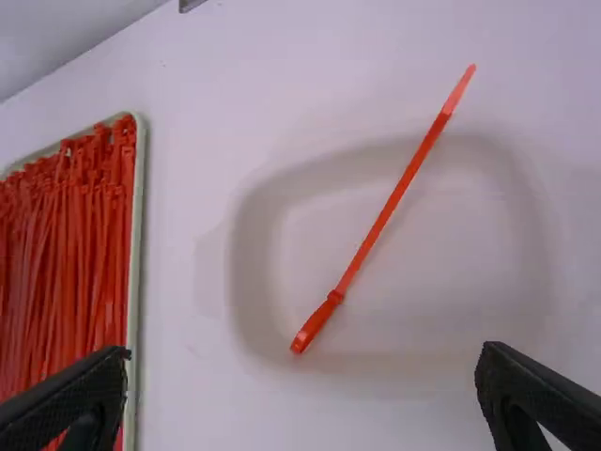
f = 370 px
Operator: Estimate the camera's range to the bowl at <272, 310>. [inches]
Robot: approximately 10.2 inches
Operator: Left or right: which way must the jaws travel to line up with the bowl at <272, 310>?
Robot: left
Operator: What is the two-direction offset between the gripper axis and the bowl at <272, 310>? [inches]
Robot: left 0.8 inches, down 3.6 inches
